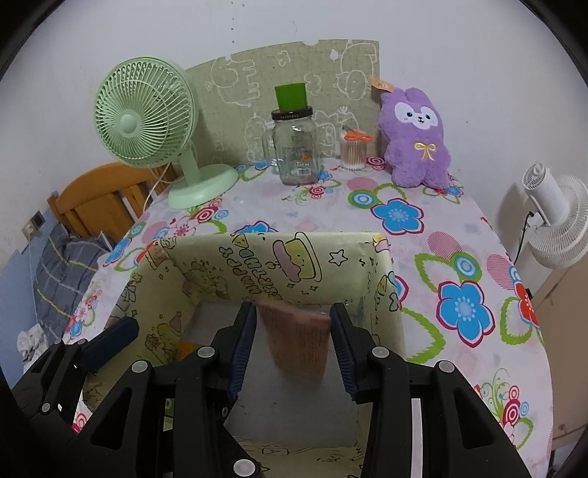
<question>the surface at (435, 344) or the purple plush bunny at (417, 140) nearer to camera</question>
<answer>the surface at (435, 344)</answer>
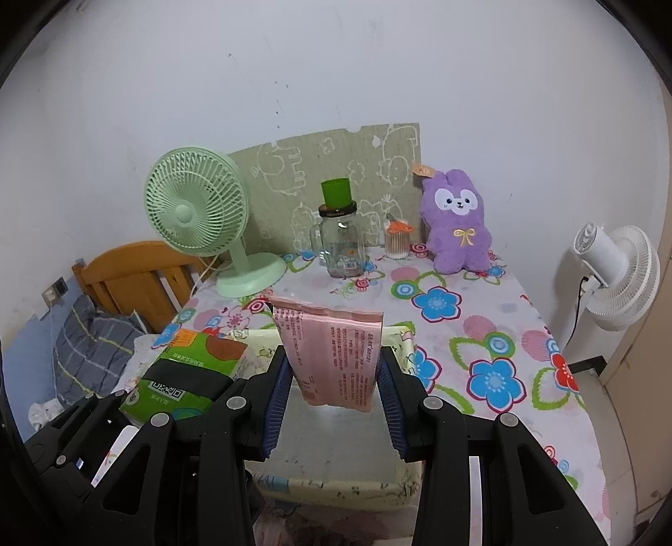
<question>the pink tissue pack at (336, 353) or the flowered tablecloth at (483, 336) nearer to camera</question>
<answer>the pink tissue pack</answer>
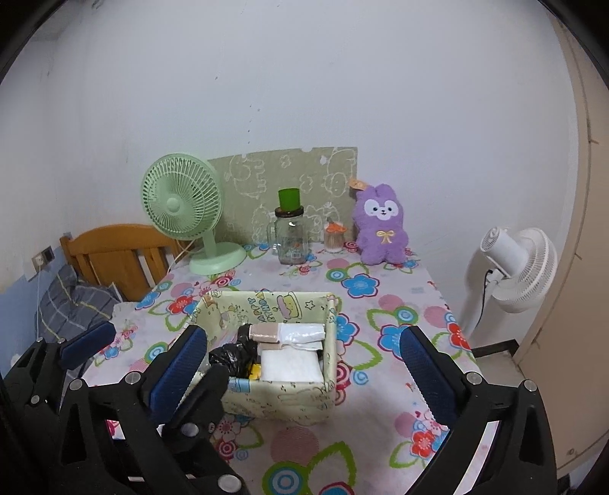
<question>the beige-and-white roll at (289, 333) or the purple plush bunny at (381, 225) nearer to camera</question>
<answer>the beige-and-white roll</answer>
